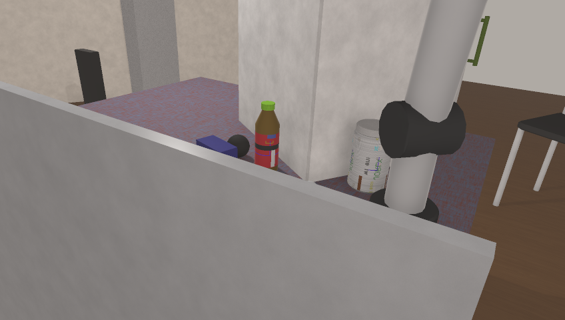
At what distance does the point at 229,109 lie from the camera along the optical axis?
126.4 cm

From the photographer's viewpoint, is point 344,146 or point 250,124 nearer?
point 344,146

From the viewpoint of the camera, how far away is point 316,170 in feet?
2.654

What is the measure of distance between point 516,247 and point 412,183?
1.348 meters

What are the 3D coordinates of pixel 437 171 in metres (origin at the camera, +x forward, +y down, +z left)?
(0.894, 0.028, -0.374)

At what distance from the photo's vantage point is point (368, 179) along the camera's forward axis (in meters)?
0.763

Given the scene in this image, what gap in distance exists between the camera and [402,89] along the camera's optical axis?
823 mm

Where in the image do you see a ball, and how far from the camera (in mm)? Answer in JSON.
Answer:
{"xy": [240, 145], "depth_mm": 882}

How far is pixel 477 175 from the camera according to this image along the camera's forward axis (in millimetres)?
884

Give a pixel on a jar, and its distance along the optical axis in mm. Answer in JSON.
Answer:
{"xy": [368, 159], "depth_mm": 746}

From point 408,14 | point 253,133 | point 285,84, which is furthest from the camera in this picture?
point 253,133

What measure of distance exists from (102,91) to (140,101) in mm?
1526

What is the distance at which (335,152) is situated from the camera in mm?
812

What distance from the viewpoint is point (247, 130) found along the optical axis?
42.83 inches

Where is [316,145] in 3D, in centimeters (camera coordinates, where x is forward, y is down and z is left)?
(78.0, -3.2, -7.1)

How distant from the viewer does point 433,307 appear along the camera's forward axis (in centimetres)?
27.7

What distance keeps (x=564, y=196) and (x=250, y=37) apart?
2.073 meters

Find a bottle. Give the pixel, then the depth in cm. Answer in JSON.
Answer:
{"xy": [267, 137], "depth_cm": 80.5}

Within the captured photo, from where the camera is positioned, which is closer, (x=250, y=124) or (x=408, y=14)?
(x=408, y=14)

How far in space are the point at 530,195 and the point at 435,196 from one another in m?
1.684
